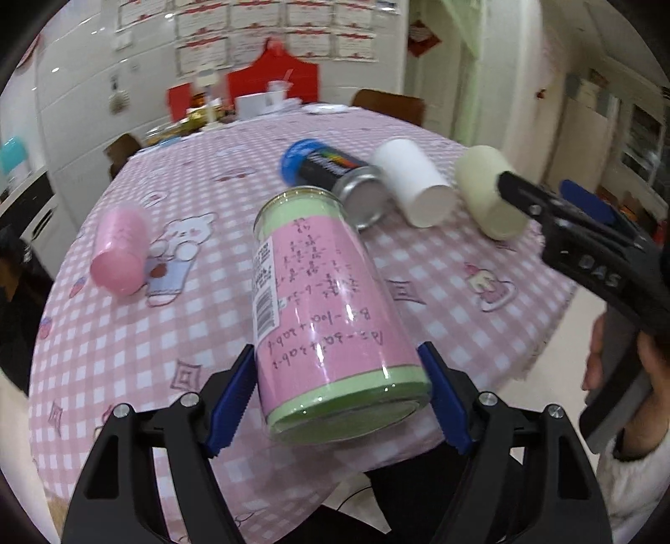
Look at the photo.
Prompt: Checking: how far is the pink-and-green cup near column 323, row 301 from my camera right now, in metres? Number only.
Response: 0.091

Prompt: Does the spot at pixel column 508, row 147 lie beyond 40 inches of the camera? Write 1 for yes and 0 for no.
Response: 1

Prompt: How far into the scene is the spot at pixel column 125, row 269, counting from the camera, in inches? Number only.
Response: 6.2

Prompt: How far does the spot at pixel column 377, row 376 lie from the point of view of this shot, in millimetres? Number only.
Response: 72

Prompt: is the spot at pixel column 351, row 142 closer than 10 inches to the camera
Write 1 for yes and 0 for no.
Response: 0

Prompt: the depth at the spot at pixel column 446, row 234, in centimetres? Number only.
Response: 23.6

